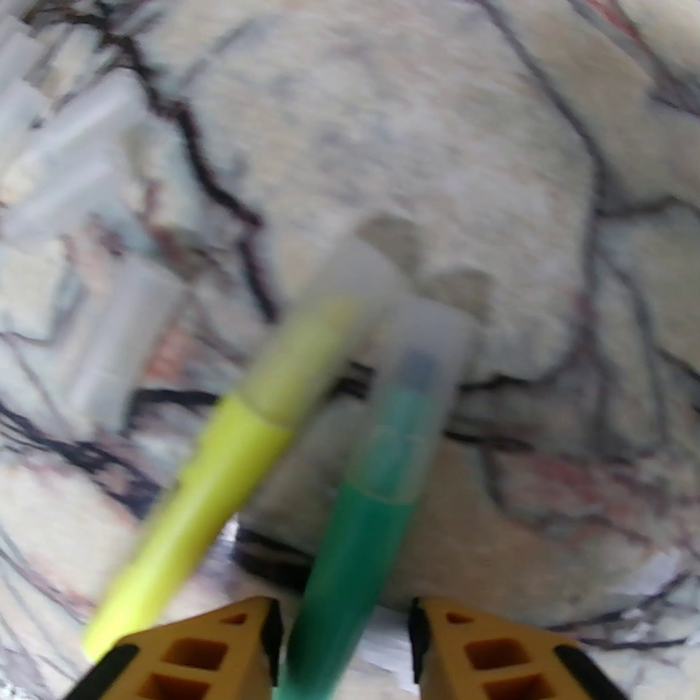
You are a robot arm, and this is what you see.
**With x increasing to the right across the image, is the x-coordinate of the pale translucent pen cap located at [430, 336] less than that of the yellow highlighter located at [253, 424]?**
no

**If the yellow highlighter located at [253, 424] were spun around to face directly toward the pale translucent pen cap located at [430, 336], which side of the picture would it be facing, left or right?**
right

